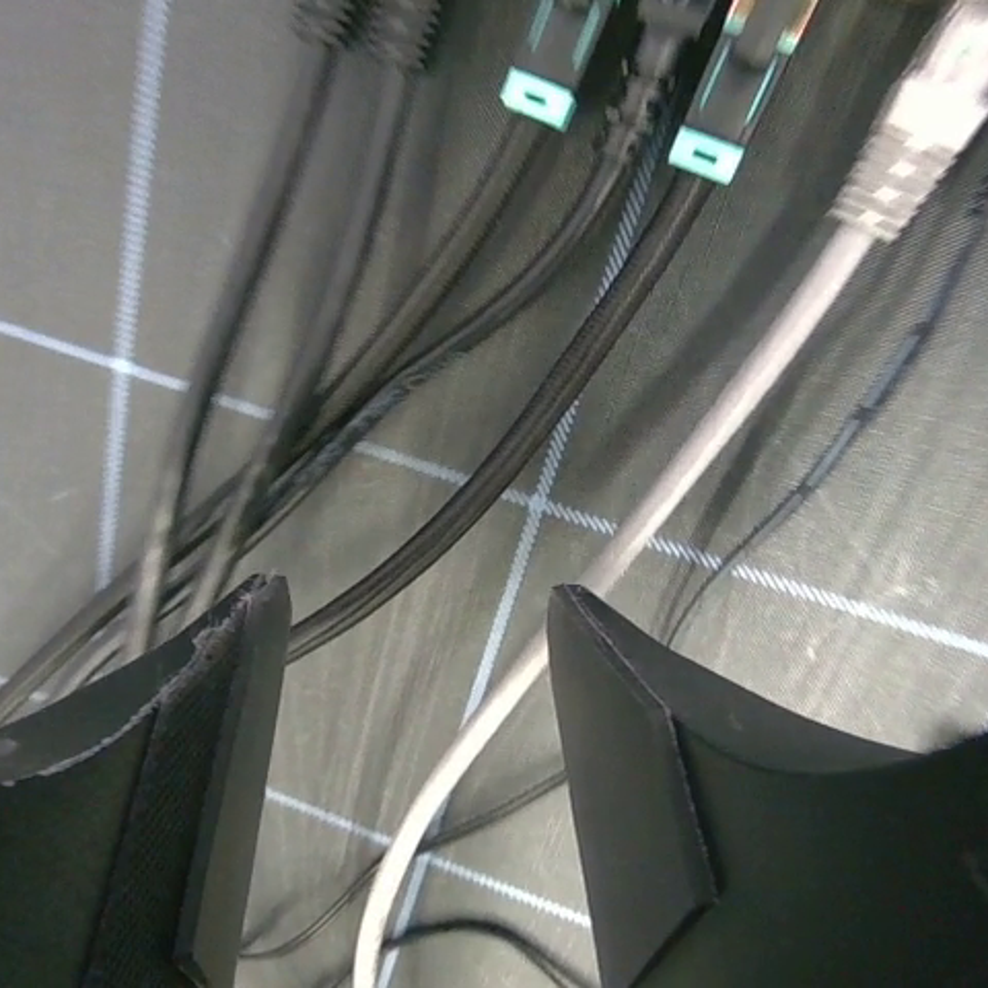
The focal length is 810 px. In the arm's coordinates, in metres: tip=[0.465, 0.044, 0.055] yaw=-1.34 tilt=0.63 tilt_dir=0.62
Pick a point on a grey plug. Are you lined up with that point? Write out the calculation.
Grey plug: pixel (916, 124)
Going straight down, the gripper lands at: (449, 550)
Offset right in the image ≈ 0.073 m
Offset up in the image ≈ 0.079 m
Image right, in the arm's axes = (cos(yaw), sin(yaw)) = (cos(-1.34), sin(-1.34)) = (0.229, -0.973)
Image up, in the arm's axes = (-sin(yaw), cos(yaw)) = (0.973, 0.229)
Move = offset right · image right + offset up · image up = 0.073 · (0.229, -0.973) + 0.079 · (0.973, 0.229) = (0.094, -0.053) m
New position = tip + move = (0.465, 0.044) + (0.094, -0.053) = (0.559, -0.009) m
Length of the move = √(0.094² + (-0.053)²) = 0.108 m
Lined up (within 0.02 m)? 0.108 ≥ 0.02, so no
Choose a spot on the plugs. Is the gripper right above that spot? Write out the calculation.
Plugs: pixel (546, 87)
Going straight down, the gripper lands at: (449, 550)
Offset right in the image ≈ 0.019 m
Offset up in the image ≈ 0.087 m
Image right, in the arm's axes = (cos(yaw), sin(yaw)) = (cos(-1.34), sin(-1.34)) = (0.229, -0.973)
Image up, in the arm's axes = (-sin(yaw), cos(yaw)) = (0.973, 0.229)
Move = offset right · image right + offset up · image up = 0.019 · (0.229, -0.973) + 0.087 · (0.973, 0.229) = (0.089, 0.001) m
New position = tip + move = (0.465, 0.044) + (0.089, 0.001) = (0.554, 0.045) m
Length of the move = √(0.089² + 0.001²) = 0.089 m
Lined up (within 0.02 m)? 0.089 ≥ 0.02, so no
